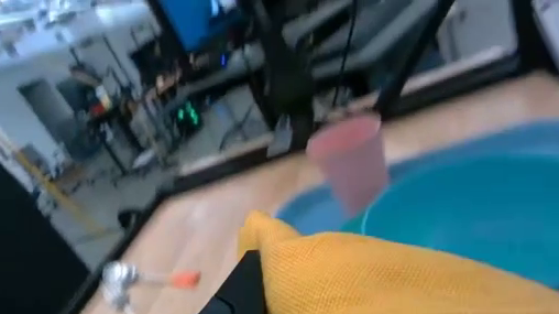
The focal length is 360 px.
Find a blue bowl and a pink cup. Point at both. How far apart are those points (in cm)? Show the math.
Blue bowl: at (486, 208), depth ≈ 28.2 cm
Pink cup: at (357, 155), depth ≈ 36.3 cm
Offset in the image plane ≈ 9.1 cm
Depth offset = 36.3 − 28.2 = 8.1 cm
Total distance = √(offset in the image plane² + depth offset²) = √(9.1² + 8.1²) = 12.2 cm
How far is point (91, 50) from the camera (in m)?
4.540
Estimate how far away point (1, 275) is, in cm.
210.2
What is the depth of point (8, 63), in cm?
433.8
